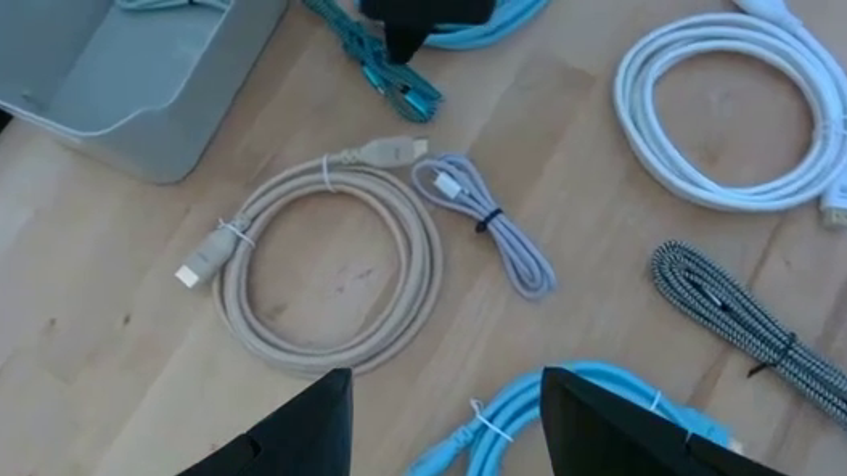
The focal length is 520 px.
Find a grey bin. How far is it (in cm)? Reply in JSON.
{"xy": [119, 77], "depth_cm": 37.5}
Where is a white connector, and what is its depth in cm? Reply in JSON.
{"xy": [844, 195], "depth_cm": 30.9}
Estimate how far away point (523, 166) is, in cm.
33.8
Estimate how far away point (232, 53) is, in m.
0.34
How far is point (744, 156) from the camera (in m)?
0.33
